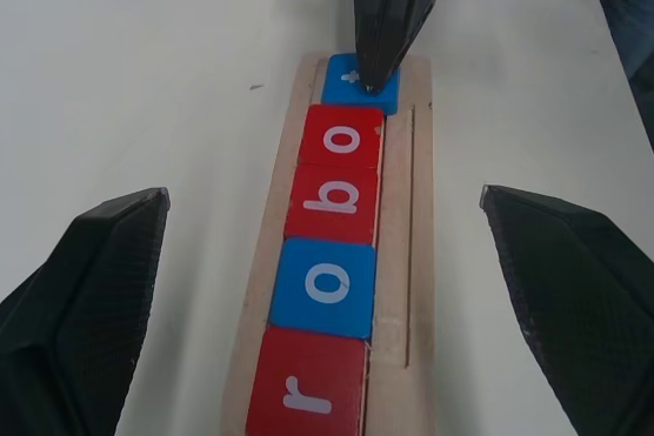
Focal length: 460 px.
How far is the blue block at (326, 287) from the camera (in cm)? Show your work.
True size ~ 2.8 cm
Edges: (276, 281), (373, 293)
Size in the image = sqrt((373 - 276)**2 + (293 - 281)**2) = 98 px
Depth = focal length * true size / size in the image = 460 * 2.8 / 98 = 13.1 cm
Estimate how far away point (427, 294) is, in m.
0.13
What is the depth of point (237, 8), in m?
0.24
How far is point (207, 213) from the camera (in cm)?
16.5
